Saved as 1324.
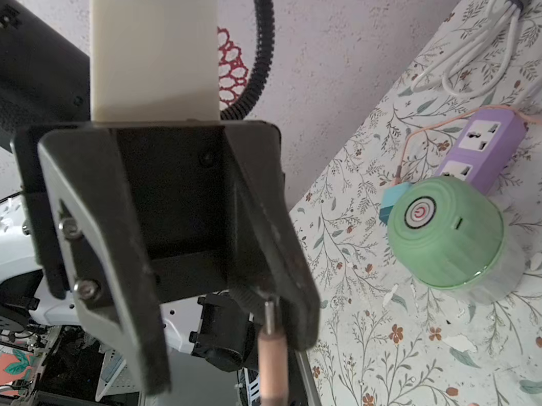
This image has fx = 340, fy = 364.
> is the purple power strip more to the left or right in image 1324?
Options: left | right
right
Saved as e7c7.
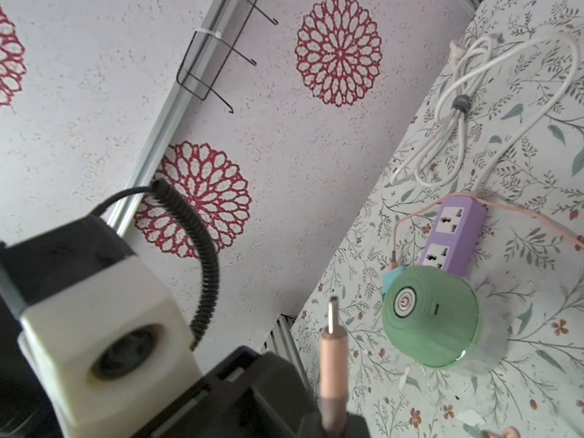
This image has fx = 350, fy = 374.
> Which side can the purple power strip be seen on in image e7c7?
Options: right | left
right
